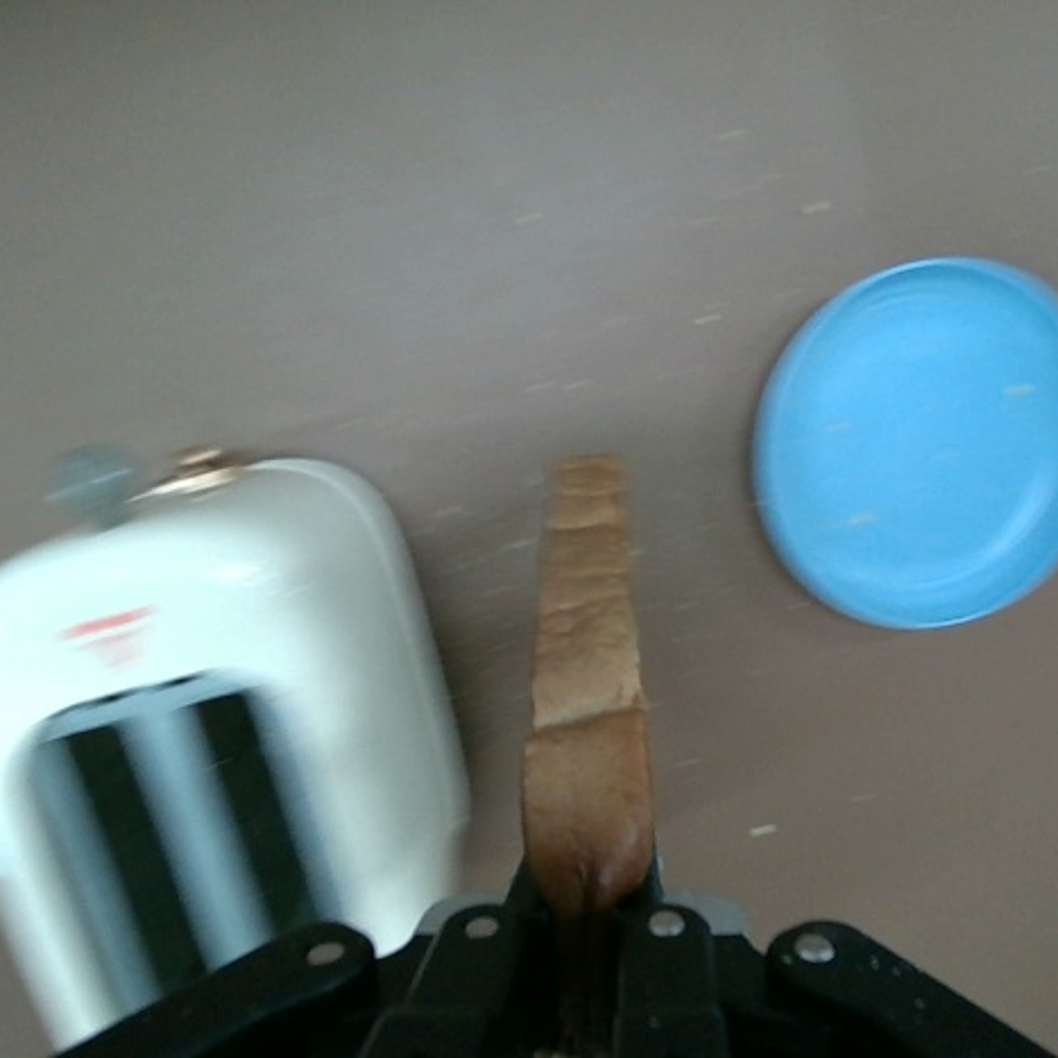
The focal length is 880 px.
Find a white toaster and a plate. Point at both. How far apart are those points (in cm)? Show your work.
White toaster: pixel (195, 741), depth ≈ 29.3 cm
Plate: pixel (936, 440), depth ≈ 48.8 cm
Difference across the image ≈ 33.4 cm
Depth difference = 48.8 - 29.3 = 19.5 cm
Distance = sqrt(difference across the image^2 + depth difference^2) = sqrt(33.4^2 + 19.5^2) = 38.7 cm
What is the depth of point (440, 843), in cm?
38.3
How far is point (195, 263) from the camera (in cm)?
40.6
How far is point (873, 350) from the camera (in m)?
0.470
